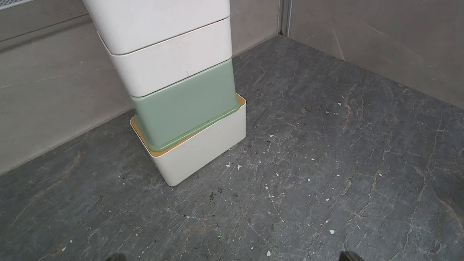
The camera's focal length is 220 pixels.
* **depth to the bamboo lid:** 37.4 centimeters.
* **the sage green box overall length:** 17.6 centimeters.
* **straight-line distance the sage green box at (189, 111) to the bamboo lid at (161, 153):** 8.3 centimeters.
